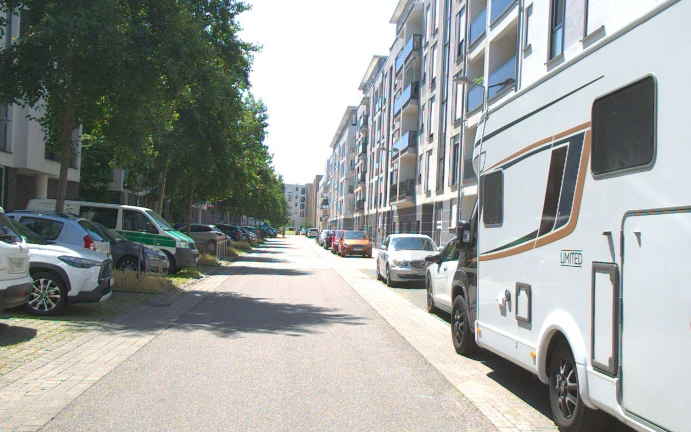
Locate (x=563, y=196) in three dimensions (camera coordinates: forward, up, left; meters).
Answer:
(5.71, 0.15, -1.67)

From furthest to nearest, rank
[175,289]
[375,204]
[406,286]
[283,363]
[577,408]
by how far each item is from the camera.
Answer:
[375,204] > [406,286] > [175,289] > [283,363] > [577,408]

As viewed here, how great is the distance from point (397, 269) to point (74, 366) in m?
13.1

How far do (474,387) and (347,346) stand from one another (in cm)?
259

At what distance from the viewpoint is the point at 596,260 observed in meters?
5.23

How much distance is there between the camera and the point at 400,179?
49.0 m

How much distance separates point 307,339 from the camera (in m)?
10.1

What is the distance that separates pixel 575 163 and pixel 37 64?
15.3m

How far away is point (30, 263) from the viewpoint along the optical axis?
408 inches

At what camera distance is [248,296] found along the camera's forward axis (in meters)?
16.5

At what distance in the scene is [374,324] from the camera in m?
12.0

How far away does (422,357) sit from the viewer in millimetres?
8995

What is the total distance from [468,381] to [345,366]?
142 cm

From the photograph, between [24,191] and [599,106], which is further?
[24,191]

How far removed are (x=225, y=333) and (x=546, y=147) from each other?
6109 mm

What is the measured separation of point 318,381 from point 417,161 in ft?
126

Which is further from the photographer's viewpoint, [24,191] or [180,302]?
[24,191]

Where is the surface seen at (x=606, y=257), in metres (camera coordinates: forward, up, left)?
(5.05, -0.27, -1.77)

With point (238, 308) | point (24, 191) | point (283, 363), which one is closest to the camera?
point (283, 363)

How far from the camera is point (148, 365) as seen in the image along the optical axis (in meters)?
7.99

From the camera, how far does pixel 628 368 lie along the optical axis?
4693mm

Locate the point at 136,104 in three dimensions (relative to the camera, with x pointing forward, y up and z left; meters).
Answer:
(16.87, 2.42, 4.77)

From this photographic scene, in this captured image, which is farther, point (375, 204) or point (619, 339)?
point (375, 204)
